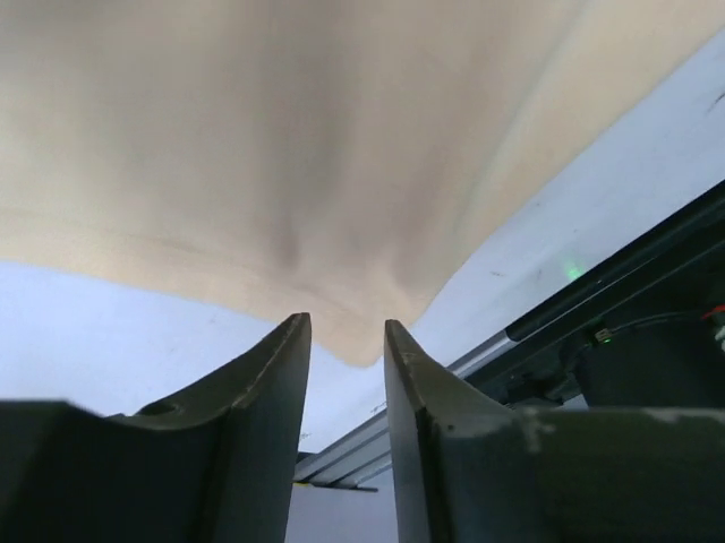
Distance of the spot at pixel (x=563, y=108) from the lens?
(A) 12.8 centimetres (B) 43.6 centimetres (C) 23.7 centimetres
(A)
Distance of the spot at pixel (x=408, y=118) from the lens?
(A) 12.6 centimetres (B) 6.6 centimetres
(A)
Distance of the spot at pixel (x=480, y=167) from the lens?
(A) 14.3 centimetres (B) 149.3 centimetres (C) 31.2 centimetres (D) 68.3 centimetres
(A)
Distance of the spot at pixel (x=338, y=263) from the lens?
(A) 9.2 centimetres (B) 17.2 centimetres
(B)
